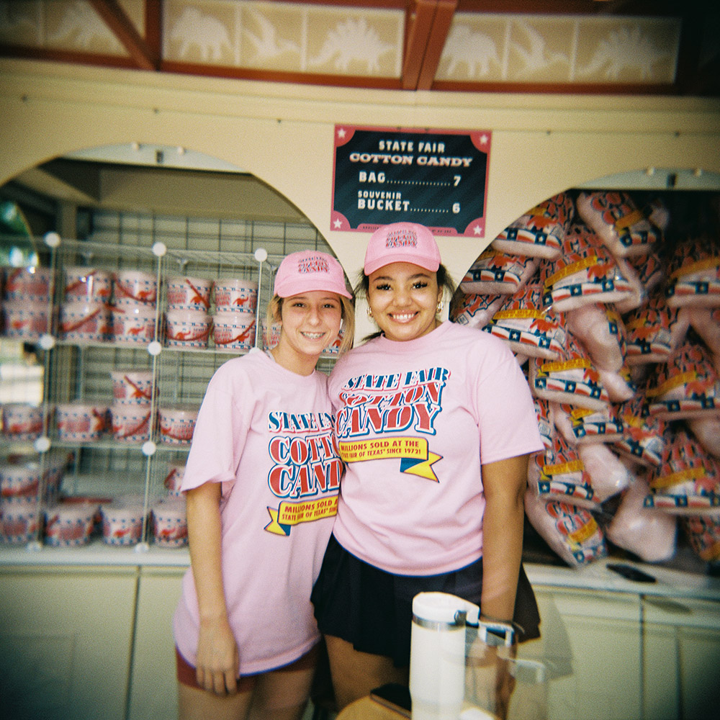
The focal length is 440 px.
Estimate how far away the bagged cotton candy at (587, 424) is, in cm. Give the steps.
Endpoints: (554, 423), (623, 424)
Actual size ≈ 24.4 cm
Size in the image = √((623 - 554)² + (424 - 423)²) = 69 px
Distance from the camera = focal length × actual size / size in the image = 440 × 24.4 / 69 = 155.6 cm
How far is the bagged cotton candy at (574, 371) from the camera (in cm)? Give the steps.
Endpoints: (567, 336), (609, 403)
Actual size ≈ 27.7 cm
Size in the image = √((609 - 567)² + (403 - 336)²) = 79 px
Distance from the camera = focal length × actual size / size in the image = 440 × 27.7 / 79 = 154.3 cm
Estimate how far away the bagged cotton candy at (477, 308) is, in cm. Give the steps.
Endpoints: (451, 302), (501, 305)
Actual size ≈ 18.7 cm
Size in the image = √((501 - 451)² + (305 - 302)²) = 50 px
Distance from the camera = focal length × actual size / size in the image = 440 × 18.7 / 50 = 164.6 cm
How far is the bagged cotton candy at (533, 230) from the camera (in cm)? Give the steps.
Endpoints: (495, 248), (570, 197)
Actual size ≈ 31.7 cm
Size in the image = √((570 - 495)² + (248 - 197)²) = 91 px
Distance from the camera = focal length × actual size / size in the image = 440 × 31.7 / 91 = 153.3 cm
